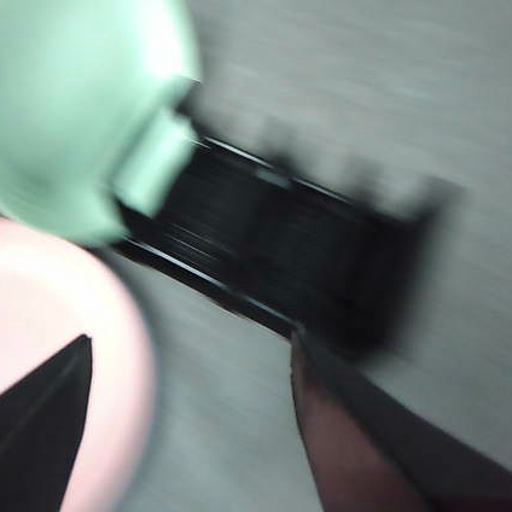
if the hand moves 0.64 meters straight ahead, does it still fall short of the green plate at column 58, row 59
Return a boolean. false
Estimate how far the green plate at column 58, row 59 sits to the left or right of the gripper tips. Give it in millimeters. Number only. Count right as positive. -85
